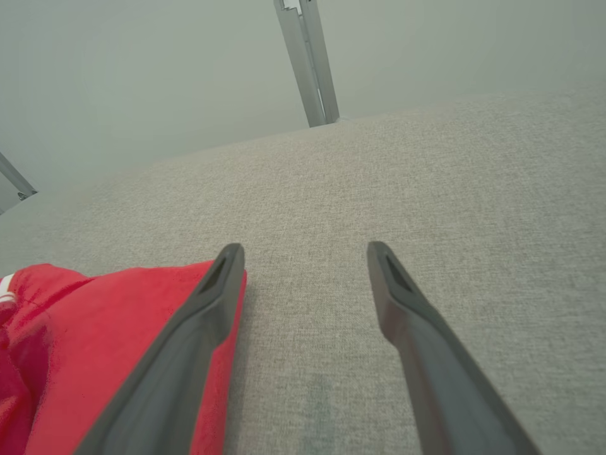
> The spot at pixel (292, 344) vs the spot at pixel (331, 24): is the first one farther from the camera?
no
> From where this photo was taken, how far away is the spot at pixel (194, 336)?
7.1 cm
> Say the depth of the spot at pixel (45, 287).
21.4 cm
